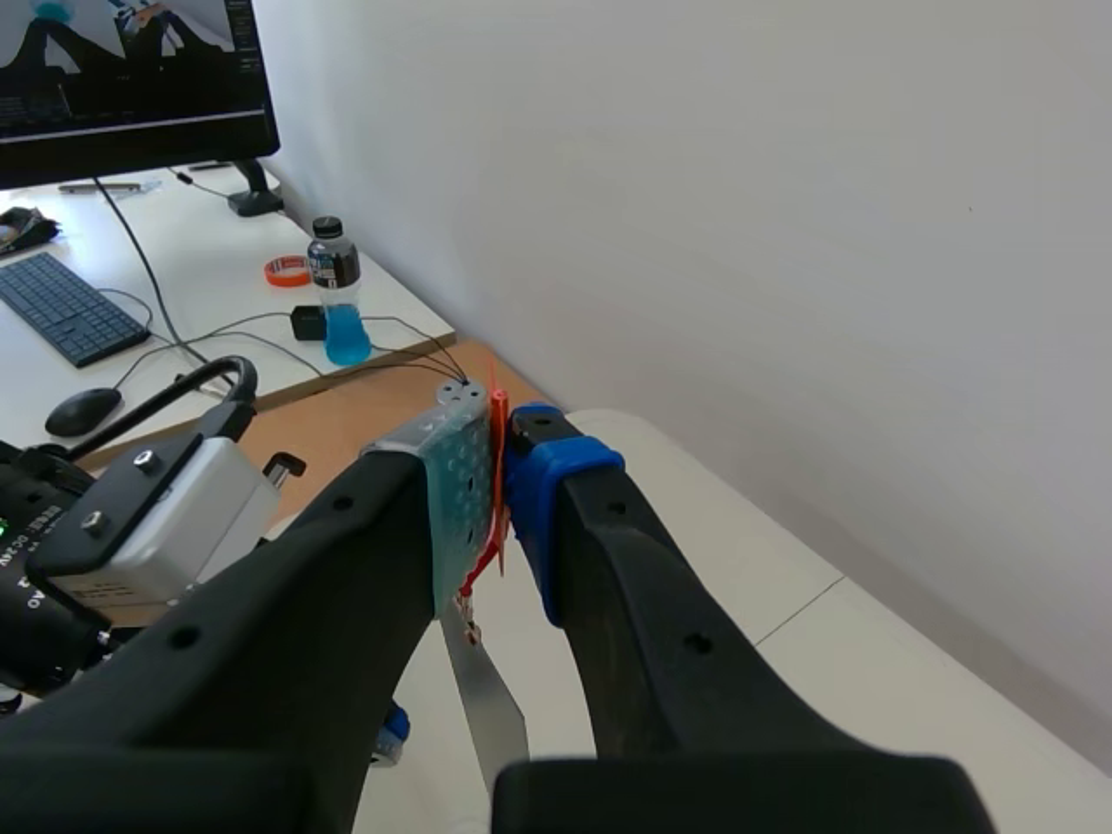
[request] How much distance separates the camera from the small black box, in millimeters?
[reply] 1072 mm.
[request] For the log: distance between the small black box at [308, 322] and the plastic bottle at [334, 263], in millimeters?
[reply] 166 mm.
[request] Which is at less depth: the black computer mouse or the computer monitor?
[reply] The black computer mouse.
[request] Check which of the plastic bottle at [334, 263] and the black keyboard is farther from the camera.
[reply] The black keyboard.
